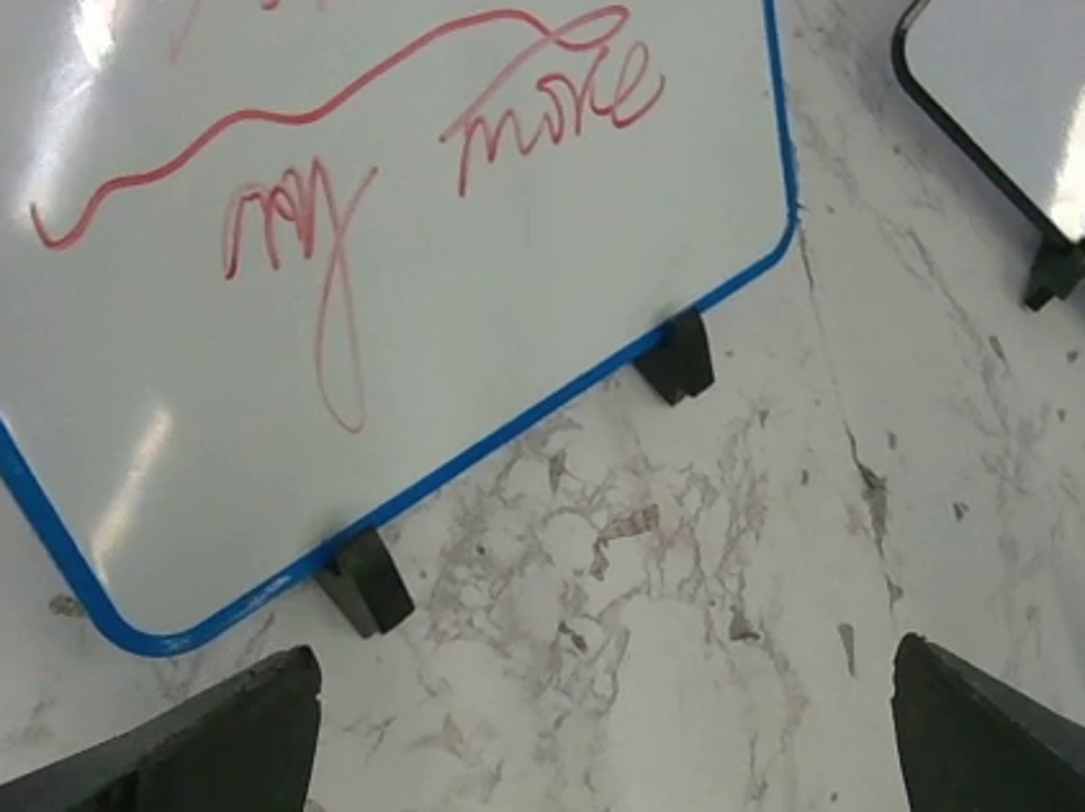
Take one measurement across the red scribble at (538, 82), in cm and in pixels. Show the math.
Physical span ≈ 2.8 cm
Opposite edges: (525, 50), (563, 140)
Apparent span = √((563 − 525)² + (140 − 50)²) = 98 px
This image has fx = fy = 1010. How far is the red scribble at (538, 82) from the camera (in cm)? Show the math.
Distance = focal length × physical span ÷ apparent span = 1010 × 2.8 ÷ 98 = 28.9 cm
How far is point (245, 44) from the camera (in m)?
0.23
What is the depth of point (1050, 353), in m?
0.52
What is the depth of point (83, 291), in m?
0.22
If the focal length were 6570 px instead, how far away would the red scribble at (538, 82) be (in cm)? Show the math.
Distance = focal length × physical span ÷ apparent span = 6570 × 2.8 ÷ 98 = 187.7 cm
